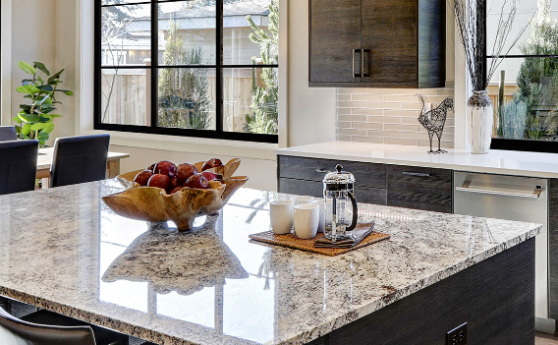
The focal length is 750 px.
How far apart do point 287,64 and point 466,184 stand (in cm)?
181

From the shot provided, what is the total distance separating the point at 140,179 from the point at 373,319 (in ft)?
3.33

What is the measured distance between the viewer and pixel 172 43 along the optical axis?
6153 millimetres

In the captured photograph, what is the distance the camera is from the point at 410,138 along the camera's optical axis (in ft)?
15.8

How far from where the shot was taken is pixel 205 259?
193cm

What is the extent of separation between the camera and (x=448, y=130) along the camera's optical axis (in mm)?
4683

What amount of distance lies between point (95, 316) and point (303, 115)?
12.7 ft

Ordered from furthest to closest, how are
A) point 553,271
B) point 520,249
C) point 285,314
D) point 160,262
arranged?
1. point 553,271
2. point 520,249
3. point 160,262
4. point 285,314

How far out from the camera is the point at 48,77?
22.1 ft

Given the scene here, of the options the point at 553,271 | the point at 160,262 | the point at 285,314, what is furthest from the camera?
the point at 553,271

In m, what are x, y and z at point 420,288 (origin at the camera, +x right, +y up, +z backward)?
(0.32, -0.26, -1.75)

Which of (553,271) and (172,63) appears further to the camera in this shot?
(172,63)

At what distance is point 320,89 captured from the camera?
5155 mm

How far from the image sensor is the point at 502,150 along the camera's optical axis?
14.9 feet

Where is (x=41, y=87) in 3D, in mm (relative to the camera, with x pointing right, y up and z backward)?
(-2084, 741, -6483)

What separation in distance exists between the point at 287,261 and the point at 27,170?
267 cm

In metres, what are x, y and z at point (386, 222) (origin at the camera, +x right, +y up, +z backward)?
(0.34, -0.15, -2.42)

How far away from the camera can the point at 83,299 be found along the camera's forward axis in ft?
5.18

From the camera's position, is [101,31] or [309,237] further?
[101,31]

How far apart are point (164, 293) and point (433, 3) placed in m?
3.30

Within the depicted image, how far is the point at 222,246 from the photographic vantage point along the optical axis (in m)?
2.09

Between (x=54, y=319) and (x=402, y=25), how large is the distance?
292 centimetres
